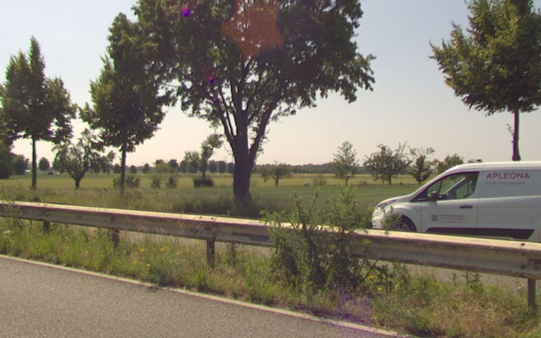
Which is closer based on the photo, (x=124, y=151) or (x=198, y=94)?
(x=198, y=94)

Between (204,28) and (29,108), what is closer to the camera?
(204,28)

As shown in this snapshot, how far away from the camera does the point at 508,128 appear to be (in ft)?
67.4

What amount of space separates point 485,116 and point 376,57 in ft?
30.3

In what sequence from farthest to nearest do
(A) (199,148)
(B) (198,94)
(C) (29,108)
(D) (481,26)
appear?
(A) (199,148) → (C) (29,108) → (B) (198,94) → (D) (481,26)

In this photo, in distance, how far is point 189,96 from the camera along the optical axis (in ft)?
94.9

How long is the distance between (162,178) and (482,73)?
5339cm

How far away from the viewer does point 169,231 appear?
8169 mm

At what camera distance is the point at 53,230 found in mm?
10877

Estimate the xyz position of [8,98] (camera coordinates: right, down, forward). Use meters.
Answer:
(-16.77, -4.35, 37.33)

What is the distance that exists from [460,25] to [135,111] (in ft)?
61.7

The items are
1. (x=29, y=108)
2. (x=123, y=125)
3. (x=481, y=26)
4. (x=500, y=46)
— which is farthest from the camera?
(x=29, y=108)

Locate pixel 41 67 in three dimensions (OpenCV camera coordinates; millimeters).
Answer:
(-15269, -6581, 38954)

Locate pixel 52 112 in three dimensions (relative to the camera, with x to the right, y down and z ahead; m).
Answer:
(-14.19, -3.54, 38.24)

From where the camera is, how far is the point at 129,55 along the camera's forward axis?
860 inches

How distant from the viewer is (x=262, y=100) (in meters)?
25.0

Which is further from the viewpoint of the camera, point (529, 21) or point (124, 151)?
point (124, 151)

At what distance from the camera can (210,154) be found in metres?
74.4

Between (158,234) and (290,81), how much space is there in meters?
15.7

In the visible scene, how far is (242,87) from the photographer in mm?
25394

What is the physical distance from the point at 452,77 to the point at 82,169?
47805mm

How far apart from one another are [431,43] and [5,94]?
27935 mm

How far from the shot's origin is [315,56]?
69.7 feet
